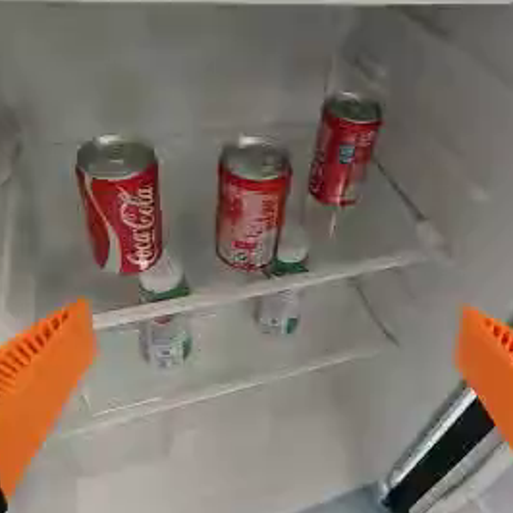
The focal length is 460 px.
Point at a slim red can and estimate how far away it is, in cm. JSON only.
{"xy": [350, 126], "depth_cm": 41.5}
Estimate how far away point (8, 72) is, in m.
0.448
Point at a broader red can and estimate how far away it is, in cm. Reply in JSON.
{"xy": [114, 166], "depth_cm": 32.2}
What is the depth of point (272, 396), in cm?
66.4
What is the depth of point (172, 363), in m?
0.503
